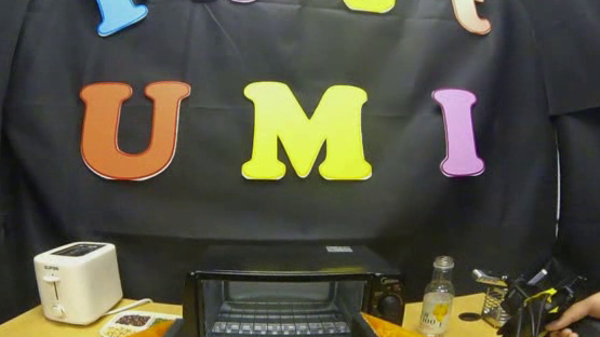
Relative to the camera, the spot at x=470, y=173 sits at a depth of 89.2 cm.
Of the oven at x=287, y=298 and the spot at x=547, y=44, the one farther from the camera is the spot at x=547, y=44.
The distance from the camera to the spot at x=420, y=117 is 89.4 cm.
The estimated depth of the spot at x=257, y=113 from the camera is 85.6 cm.
The picture puts the spot at x=121, y=301 at a depth of 68.9 cm.
The picture puts the spot at x=251, y=322 at a depth of 55.8 cm.
